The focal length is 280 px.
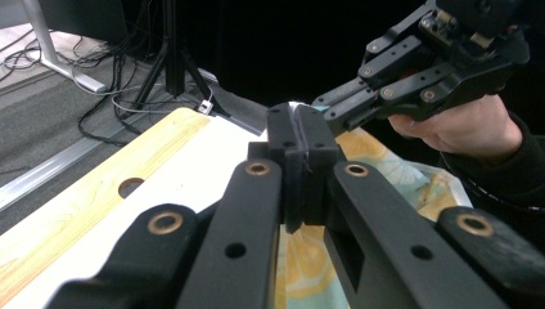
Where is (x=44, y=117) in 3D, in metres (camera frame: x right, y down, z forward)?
(-1.100, -0.177, 1.333)

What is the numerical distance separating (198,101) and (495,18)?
1.639 metres

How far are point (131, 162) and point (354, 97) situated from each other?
48.2 centimetres

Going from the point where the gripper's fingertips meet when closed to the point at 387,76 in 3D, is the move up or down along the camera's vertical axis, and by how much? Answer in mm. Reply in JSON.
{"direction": "up", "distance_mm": 50}

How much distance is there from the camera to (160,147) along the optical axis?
579 millimetres

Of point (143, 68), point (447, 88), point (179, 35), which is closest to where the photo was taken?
point (447, 88)

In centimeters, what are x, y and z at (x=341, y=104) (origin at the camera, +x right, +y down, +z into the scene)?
(4.5, -3.3, 18.3)

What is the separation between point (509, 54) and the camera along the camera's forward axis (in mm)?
168

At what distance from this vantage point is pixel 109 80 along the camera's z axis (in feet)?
5.306

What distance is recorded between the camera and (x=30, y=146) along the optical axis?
1.212 m

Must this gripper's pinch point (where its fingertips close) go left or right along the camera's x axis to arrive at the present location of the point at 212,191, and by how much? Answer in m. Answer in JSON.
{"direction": "left", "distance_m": 0.115}

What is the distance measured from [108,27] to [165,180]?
1.572 m

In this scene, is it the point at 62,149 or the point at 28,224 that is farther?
the point at 62,149

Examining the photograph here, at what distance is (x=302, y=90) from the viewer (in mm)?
1405

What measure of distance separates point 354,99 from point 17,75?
1.963 meters

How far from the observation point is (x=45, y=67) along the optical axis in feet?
5.167

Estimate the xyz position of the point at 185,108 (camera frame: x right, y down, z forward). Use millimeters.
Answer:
(-212, -112, 681)

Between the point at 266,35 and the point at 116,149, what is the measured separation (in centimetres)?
89.0

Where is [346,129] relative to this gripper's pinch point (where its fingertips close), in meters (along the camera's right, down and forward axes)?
(0.044, -0.012, 0.077)

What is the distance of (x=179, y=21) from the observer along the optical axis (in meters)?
1.405

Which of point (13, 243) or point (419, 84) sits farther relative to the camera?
point (13, 243)

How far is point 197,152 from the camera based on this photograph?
0.573 metres

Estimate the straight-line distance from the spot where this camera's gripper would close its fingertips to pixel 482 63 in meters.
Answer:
0.147

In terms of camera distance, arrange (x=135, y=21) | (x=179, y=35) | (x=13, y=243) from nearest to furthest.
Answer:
(x=13, y=243), (x=179, y=35), (x=135, y=21)

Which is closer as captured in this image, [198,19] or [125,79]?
[198,19]

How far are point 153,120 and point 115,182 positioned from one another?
108.1 centimetres

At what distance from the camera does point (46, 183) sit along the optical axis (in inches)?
44.06
